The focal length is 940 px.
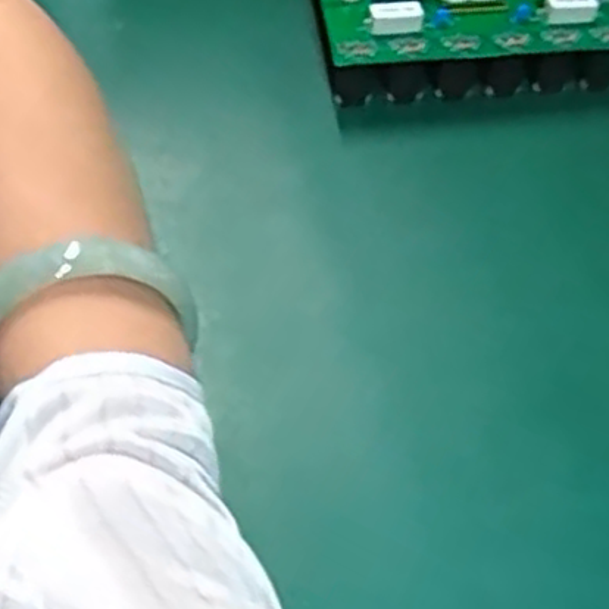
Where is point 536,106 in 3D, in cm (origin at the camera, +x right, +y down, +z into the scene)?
(10.6, -9.0, 41.6)

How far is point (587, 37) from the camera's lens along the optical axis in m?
0.401

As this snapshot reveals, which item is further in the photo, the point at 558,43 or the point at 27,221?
the point at 558,43

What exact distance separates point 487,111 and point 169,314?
199 mm

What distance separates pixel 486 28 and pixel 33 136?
0.660 feet

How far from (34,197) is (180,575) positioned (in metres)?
0.136

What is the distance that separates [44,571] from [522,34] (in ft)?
0.974

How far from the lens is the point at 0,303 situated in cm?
27.2

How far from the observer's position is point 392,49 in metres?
0.389

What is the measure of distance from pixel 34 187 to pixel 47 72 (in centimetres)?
5.7

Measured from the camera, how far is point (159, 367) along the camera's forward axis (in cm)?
27.1

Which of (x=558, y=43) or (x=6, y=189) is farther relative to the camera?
(x=558, y=43)

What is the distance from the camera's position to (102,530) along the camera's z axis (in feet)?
0.709

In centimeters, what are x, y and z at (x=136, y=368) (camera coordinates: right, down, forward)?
(-4.6, 1.7, 26.5)

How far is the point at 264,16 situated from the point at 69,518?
0.298 meters

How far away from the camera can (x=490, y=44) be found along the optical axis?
39.3cm

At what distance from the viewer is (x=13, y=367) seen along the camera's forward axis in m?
0.275

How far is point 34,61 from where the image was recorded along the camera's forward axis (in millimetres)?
332

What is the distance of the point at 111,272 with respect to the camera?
27.9cm

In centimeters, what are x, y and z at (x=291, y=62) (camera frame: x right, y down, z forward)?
(-0.6, -11.2, 42.6)
